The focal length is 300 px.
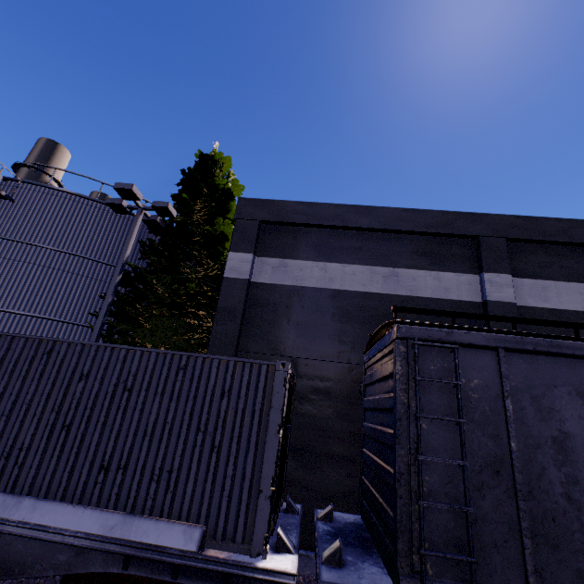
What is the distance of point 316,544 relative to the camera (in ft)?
15.2

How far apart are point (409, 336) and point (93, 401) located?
5.27 metres

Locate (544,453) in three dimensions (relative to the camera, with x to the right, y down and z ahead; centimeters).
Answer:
(343, 218, 399)

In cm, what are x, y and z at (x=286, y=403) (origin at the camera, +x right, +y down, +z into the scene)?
(-10, 216, 576)

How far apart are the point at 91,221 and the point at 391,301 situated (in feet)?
47.5

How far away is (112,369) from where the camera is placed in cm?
516

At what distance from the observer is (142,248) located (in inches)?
559

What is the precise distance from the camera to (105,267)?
14435 millimetres

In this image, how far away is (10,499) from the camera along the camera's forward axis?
4443 mm

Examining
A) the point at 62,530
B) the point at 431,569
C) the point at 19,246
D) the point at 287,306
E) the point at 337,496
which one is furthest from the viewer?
the point at 19,246

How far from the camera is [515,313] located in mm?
9617

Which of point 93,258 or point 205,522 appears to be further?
point 93,258

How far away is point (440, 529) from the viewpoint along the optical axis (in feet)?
12.3

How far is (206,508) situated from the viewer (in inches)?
169

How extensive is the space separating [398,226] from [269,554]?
1012 cm

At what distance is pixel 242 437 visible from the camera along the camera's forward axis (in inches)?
183

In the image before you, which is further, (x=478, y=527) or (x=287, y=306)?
(x=287, y=306)

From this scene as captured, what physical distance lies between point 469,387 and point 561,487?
1.55 metres

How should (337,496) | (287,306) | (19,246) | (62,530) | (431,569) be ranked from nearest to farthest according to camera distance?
(431,569), (62,530), (337,496), (287,306), (19,246)

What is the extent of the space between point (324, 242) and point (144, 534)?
9.41 m

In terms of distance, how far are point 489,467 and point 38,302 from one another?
16.3 m

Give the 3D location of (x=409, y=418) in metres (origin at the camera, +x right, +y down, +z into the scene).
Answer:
(1.68, 1.80, 4.20)

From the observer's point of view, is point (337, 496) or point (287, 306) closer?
point (337, 496)
